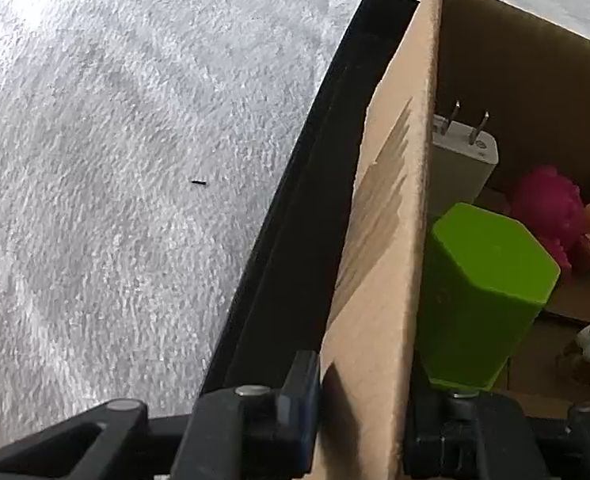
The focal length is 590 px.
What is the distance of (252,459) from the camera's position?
9.4cm

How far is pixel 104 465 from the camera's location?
0.074 m

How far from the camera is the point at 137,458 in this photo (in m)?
0.086

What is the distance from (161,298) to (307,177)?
8.4 centimetres

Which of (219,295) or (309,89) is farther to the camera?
(309,89)

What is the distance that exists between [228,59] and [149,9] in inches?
2.80

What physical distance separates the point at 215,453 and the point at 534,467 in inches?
1.76

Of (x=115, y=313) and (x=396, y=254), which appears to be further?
(x=115, y=313)

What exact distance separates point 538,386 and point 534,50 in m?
0.136

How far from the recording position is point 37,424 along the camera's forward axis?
0.185m

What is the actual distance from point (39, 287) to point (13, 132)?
90mm

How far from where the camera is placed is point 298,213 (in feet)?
0.804

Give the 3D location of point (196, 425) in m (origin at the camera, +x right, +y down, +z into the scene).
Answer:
(-0.016, 0.029, 0.088)

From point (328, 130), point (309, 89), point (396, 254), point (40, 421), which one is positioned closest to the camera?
point (396, 254)

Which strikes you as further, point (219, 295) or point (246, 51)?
point (246, 51)

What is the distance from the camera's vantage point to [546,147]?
9.68 inches

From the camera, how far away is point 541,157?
0.821 ft

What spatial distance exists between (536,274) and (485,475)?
0.121 m

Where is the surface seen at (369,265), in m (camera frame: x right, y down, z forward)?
(0.019, 0.007, 0.151)

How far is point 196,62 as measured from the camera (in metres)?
0.317

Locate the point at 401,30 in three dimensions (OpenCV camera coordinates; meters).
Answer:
(0.065, -0.133, 0.349)

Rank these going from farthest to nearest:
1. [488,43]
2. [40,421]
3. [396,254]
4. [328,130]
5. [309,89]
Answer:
[309,89] > [328,130] > [488,43] > [40,421] > [396,254]

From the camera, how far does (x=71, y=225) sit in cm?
23.5
